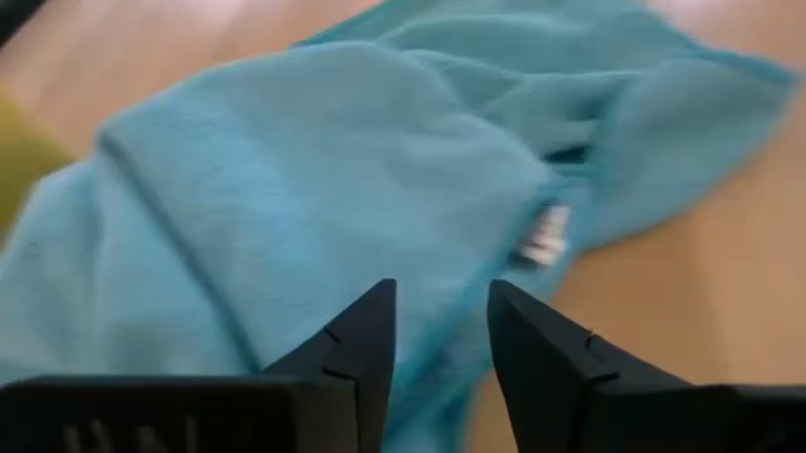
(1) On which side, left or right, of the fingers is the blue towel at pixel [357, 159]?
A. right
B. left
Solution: B. left
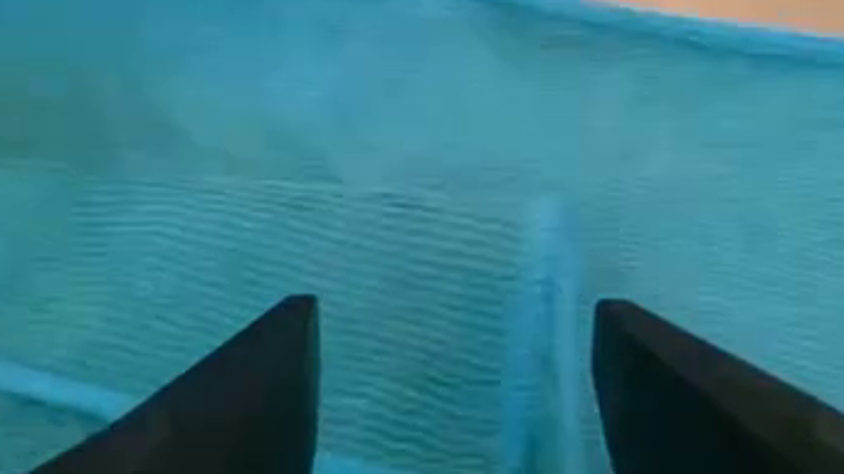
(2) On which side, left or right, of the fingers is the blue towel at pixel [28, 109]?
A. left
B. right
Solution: A. left
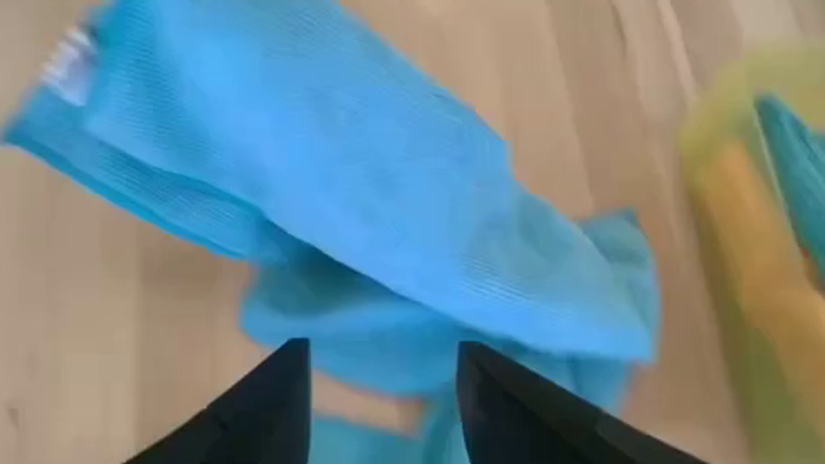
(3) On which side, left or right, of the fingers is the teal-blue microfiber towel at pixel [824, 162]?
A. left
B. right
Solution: B. right
